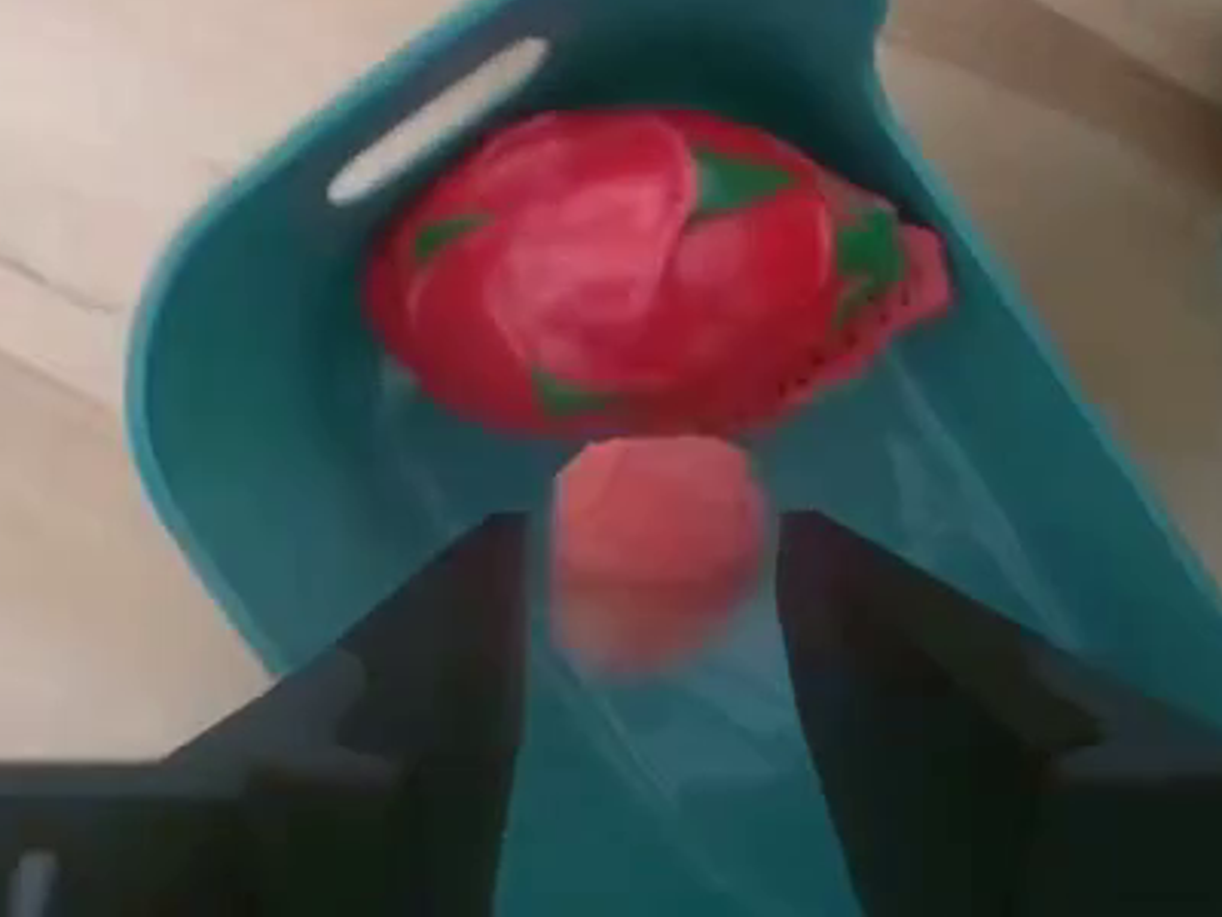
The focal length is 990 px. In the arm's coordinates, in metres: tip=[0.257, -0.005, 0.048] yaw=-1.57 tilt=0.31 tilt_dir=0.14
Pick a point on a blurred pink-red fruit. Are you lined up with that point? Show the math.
Blurred pink-red fruit: at (658, 536)
Spot straight below the gripper: (667, 539)
Error right in the image ≈ -0.002 m
Error up in the image ≈ 0.002 m
Image right, in the arm's axes = (cos(yaw), sin(yaw)) = (cos(-1.57), sin(-1.57)) = (0.001, -1.000)
Image up, in the arm's axes = (-sin(yaw), cos(yaw)) = (1.000, 0.001)
Move = error right * image right + error up * image up = -0.002 * (0.001, -1.000) + 0.002 * (1.000, 0.001) = (0.002, 0.002) m
Target = tip + move = (0.257, -0.005) + (0.002, 0.002) = (0.259, -0.003) m
Length of the move = sqrt(0.002^2 + 0.002^2) = 0.003 m
Lined up (within 0.02 m)? 0.003 < 0.02, so yes
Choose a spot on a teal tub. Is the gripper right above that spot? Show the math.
Teal tub: at (261, 432)
Spot straight below the gripper: (667, 539)
Error right in the image ≈ -0.054 m
Error up in the image ≈ 0.009 m
Image right, in the arm's axes = (cos(yaw), sin(yaw)) = (cos(-1.57), sin(-1.57)) = (0.001, -1.000)
Image up, in the arm's axes = (-sin(yaw), cos(yaw)) = (1.000, 0.001)
Move = error right * image right + error up * image up = -0.054 * (0.001, -1.000) + 0.009 * (1.000, 0.001) = (0.009, 0.054) m
Target = tip + move = (0.257, -0.005) + (0.009, 0.054) = (0.266, 0.049) m
Length of the move = sqrt(0.009^2 + 0.054^2) = 0.055 m
Lined up (within 0.02 m)? 0.055 >= 0.02, so no
